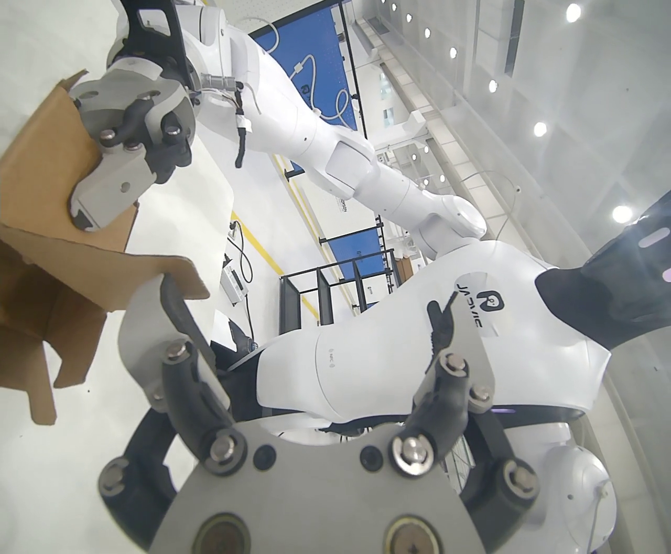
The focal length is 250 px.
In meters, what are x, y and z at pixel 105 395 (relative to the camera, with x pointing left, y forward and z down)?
(0.245, 0.270, 0.130)

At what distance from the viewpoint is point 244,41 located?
0.248 metres

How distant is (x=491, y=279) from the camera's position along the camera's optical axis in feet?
1.191

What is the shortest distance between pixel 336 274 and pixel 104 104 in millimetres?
4084

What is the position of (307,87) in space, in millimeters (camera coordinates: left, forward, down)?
(135, 2475, -1958)

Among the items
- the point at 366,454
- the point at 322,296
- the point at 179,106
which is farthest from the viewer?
the point at 322,296

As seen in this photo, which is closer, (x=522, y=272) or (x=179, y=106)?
(x=179, y=106)

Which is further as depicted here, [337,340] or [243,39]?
[337,340]

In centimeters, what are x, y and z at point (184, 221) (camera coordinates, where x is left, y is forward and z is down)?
(26.2, 47.7, -11.4)

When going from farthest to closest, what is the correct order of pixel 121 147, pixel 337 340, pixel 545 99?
pixel 545 99 > pixel 337 340 > pixel 121 147

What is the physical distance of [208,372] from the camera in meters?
0.082

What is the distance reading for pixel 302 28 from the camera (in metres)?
2.087

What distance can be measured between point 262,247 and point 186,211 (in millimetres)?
1731

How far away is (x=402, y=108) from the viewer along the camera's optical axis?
5144mm

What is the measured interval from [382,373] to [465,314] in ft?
1.228

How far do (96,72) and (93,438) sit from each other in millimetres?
487

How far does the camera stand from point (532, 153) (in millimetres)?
3556

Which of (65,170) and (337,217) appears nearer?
(65,170)

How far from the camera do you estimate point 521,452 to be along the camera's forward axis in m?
0.325

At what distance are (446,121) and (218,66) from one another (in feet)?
19.862

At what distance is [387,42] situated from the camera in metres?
5.185

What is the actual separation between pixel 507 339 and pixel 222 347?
77.6cm

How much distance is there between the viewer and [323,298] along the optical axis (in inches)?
85.92
